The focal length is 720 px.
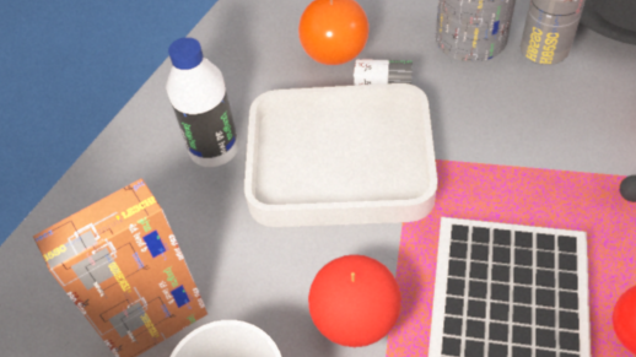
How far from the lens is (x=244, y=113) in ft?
2.61

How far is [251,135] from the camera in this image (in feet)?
2.42

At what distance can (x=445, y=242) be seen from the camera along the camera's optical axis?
26.16 inches

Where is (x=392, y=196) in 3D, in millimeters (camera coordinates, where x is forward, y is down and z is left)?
(712, 18, -73)

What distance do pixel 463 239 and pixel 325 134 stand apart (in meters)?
0.19

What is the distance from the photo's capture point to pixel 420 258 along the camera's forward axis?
0.67 m

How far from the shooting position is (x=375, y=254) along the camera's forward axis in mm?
678

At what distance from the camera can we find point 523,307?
0.62 meters

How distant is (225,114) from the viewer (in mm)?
711

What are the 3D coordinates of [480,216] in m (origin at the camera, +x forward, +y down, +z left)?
(0.695, 0.037, -0.156)

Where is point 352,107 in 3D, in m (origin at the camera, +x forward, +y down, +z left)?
(0.786, -0.077, -0.038)

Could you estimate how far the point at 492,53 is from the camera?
0.81 metres

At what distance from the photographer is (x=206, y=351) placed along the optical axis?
0.54 meters
